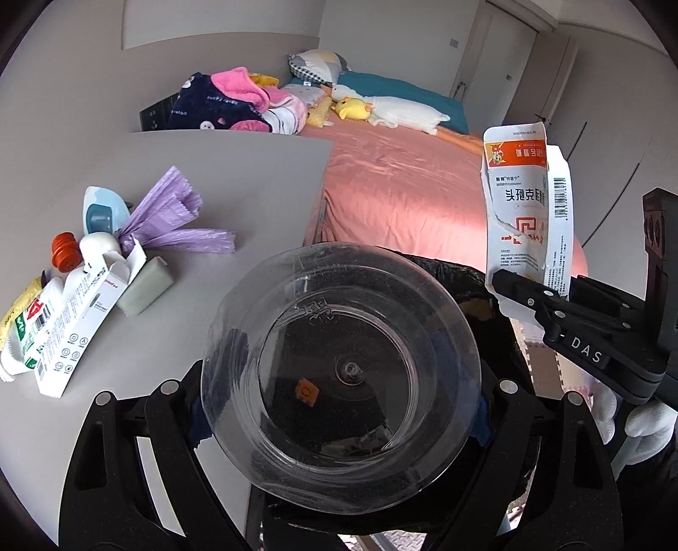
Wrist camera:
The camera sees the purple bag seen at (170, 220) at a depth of 17 centimetres.
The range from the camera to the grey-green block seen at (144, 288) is 17 centimetres.
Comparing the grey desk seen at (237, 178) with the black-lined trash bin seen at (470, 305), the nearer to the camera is the grey desk.
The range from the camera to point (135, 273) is 16 centimetres.
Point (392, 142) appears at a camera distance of 119 centimetres.
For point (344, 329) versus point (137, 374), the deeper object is point (137, 374).
